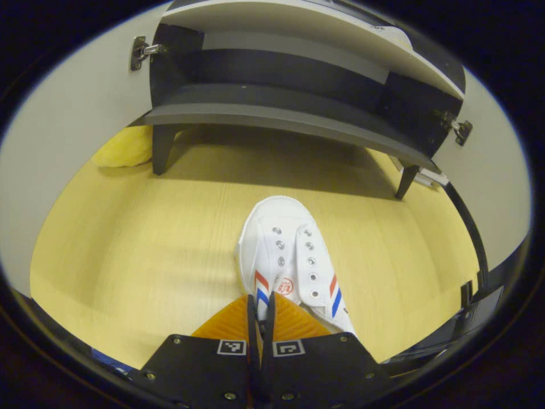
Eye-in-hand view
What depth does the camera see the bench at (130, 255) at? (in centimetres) It's 16.7 centimetres away.
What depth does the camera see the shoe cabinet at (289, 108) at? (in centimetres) It's 21.4 centimetres away.
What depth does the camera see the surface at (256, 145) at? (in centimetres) It's 35.4 centimetres away.
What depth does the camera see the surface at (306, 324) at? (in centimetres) It's 8.6 centimetres away.
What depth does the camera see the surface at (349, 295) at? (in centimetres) It's 18.5 centimetres away.
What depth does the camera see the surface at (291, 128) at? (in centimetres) It's 18.6 centimetres away.
